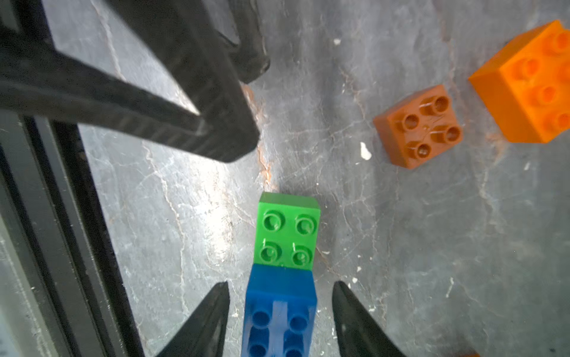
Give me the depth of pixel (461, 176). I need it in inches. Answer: Depth: 5.2 inches.
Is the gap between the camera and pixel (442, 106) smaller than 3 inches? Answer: no
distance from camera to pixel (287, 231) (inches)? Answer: 4.0 inches or so.
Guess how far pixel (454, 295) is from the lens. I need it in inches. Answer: Its depth is about 5.8 inches.
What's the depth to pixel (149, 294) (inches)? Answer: 6.2 inches or so.
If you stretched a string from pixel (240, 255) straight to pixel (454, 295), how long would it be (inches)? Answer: Somewhere around 6.4 inches.
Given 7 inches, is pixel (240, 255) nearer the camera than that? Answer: yes
